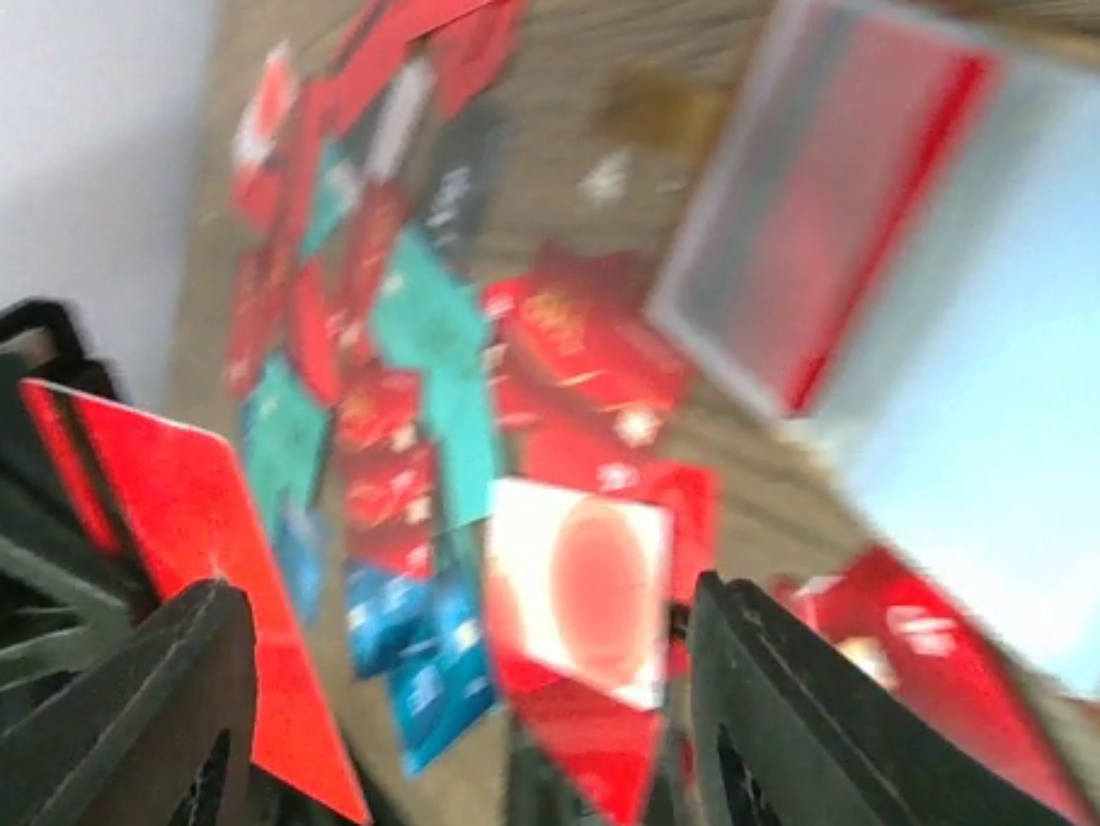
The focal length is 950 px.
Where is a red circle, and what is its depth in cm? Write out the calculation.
Pixel: (597, 551)
Edge pixels: (597, 499), (604, 688)
Span in pixels = sqrt((604 - 597)^2 + (688 - 499)^2) = 189 px
Actual span ≈ 5.4 cm
Distance from the camera = focal length * actual span / span in pixels = 950 * 5.4 / 189 = 27.1 cm
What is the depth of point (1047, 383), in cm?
16.8
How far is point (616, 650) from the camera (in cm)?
27.0
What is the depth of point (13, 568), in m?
0.181
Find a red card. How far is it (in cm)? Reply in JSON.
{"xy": [178, 483], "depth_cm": 15.0}
